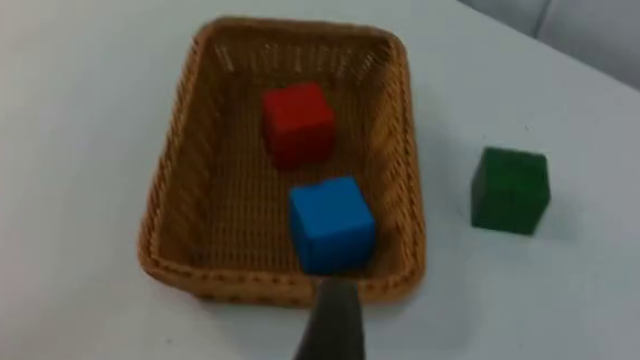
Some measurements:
Query: Looking at the red cube located at (298, 115), how wide is it (inches)?
Result: 2.4 inches
Query: What's the distance between the blue cube located at (332, 222) and the red cube located at (298, 115) (inches)?
Result: 4.4 inches
